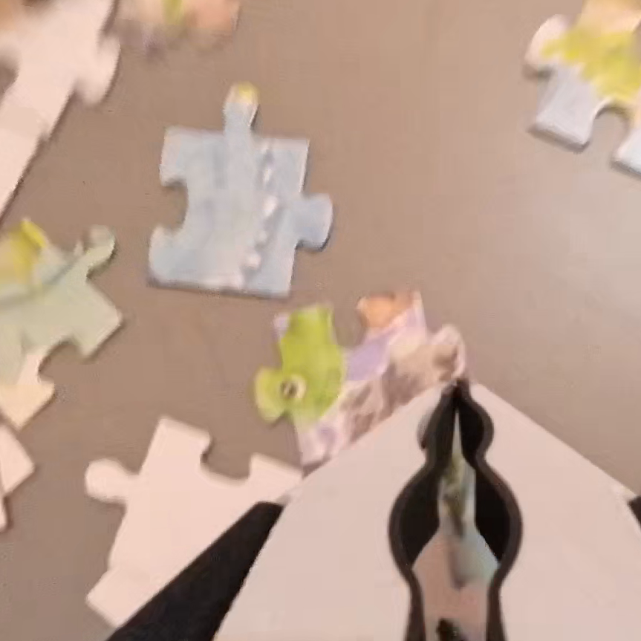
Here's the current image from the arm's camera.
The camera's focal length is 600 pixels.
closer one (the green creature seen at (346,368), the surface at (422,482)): The surface at (422,482).
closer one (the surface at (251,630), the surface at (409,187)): The surface at (251,630).
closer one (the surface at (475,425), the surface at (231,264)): The surface at (475,425).
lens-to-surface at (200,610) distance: 76 millimetres.
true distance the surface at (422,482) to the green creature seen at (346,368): 94 millimetres.
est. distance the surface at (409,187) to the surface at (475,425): 102 millimetres.
